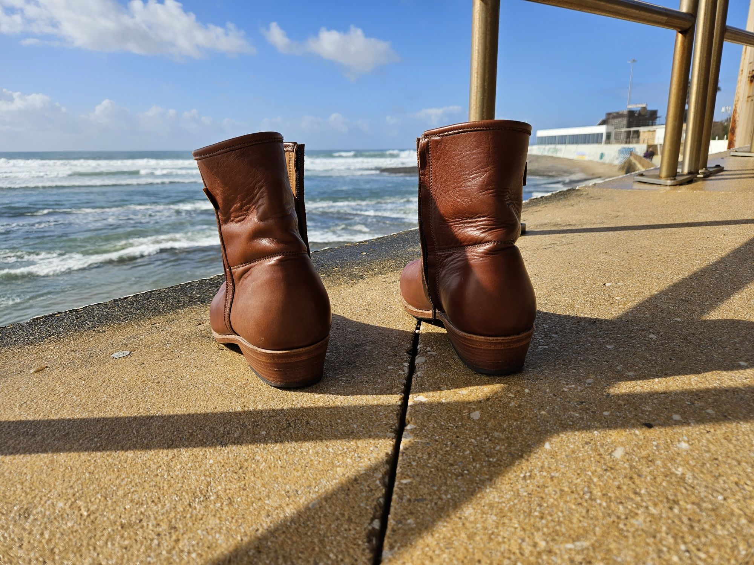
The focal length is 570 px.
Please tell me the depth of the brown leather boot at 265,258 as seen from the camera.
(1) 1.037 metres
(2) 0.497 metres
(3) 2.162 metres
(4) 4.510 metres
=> 2
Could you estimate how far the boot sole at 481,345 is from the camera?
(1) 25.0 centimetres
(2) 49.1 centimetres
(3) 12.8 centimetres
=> 2
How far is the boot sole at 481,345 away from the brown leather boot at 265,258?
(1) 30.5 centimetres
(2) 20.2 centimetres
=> 2
